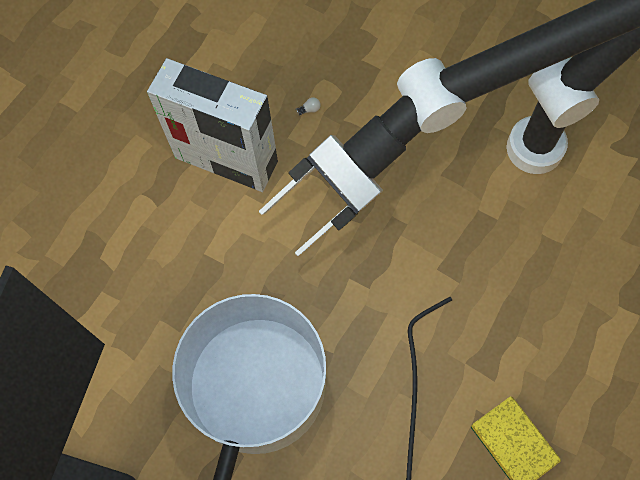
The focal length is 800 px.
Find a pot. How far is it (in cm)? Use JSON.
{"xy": [250, 376], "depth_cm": 114.1}
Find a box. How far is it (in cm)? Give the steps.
Pixel: (215, 124)
Edge pixels: (150, 99), (275, 148)
Size in the image = sqrt((275 - 150)^2 + (148 - 99)^2) = 134 px
Actual size: about 20.0 cm
Distance = focal length * actual size / size in the image = 800 * 20.0 / 134 = 119.4 cm
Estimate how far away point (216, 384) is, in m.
1.139
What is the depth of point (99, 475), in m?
1.092
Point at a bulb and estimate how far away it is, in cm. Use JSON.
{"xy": [308, 106], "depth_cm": 127.7}
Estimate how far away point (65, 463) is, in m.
1.099
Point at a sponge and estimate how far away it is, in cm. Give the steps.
Pixel: (515, 442)
Edge pixels: (494, 459), (535, 428)
Size in the image = sqrt((535 - 494)^2 + (459 - 428)^2) = 51 px
Actual size: about 7.2 cm
Distance = focal length * actual size / size in the image = 800 * 7.2 / 51 = 112.9 cm
